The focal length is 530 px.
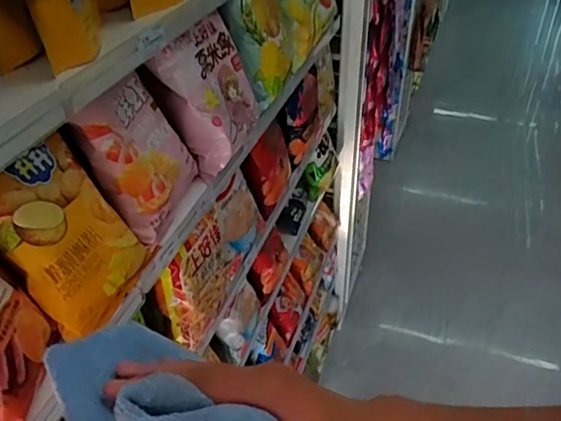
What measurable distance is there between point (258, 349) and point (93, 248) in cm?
66.2

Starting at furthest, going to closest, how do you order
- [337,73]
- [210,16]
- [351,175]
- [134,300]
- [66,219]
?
1. [351,175]
2. [337,73]
3. [210,16]
4. [134,300]
5. [66,219]

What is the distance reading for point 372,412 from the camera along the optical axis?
35.4cm

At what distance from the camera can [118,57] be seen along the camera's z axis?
0.531 metres

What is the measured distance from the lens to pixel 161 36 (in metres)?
0.569

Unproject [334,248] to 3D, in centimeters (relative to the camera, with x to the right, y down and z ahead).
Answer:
(16.5, 11.7, 162.9)

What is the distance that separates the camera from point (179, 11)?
2.023 feet

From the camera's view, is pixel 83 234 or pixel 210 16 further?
pixel 210 16

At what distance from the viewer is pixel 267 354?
1138mm

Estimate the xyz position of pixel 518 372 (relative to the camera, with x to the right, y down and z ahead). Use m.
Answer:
(0.943, 0.642, 2.108)

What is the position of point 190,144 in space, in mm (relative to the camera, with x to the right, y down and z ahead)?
(-123, -91, 730)

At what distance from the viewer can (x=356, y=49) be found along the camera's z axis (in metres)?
1.342

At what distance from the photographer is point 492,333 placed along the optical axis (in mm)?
2172

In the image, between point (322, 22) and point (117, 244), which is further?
point (322, 22)

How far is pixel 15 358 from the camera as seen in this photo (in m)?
0.441

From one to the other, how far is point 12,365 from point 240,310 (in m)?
0.556

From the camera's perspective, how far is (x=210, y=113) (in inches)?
27.62

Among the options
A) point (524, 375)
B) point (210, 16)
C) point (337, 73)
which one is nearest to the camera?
point (210, 16)

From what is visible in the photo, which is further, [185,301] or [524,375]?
[524,375]

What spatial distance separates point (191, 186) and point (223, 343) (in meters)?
0.362

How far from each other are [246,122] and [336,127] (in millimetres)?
712

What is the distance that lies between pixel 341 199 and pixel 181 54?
3.234 ft

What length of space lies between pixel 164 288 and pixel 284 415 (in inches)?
16.01
